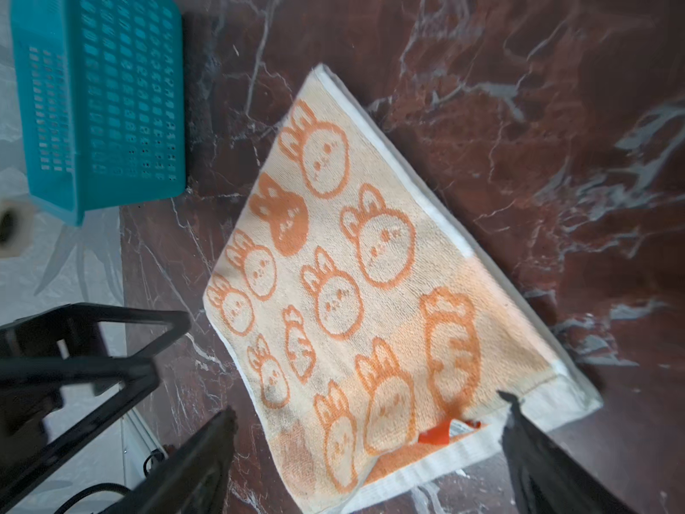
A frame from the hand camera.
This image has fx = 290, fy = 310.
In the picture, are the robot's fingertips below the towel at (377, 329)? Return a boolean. True.
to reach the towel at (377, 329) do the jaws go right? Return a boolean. true
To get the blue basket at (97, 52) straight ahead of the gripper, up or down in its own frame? Move the gripper up.
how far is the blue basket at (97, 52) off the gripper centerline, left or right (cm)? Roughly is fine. Roughly 23 cm to the left.
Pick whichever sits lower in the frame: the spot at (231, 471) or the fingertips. The spot at (231, 471) is lower in the frame.
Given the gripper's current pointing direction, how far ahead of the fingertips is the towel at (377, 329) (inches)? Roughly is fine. 4 in from the fingertips.
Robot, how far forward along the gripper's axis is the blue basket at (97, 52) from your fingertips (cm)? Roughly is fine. Estimated 24 cm.
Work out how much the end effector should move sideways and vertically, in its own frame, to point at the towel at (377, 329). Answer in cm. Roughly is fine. You'd move 1 cm to the right and 4 cm down.
